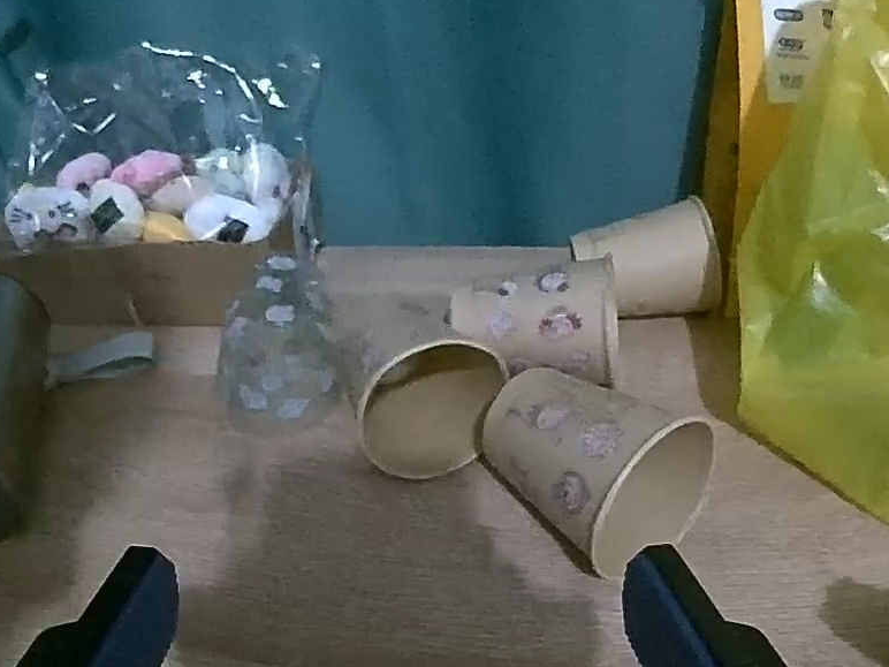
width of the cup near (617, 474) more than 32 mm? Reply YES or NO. YES
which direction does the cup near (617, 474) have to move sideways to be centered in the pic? left
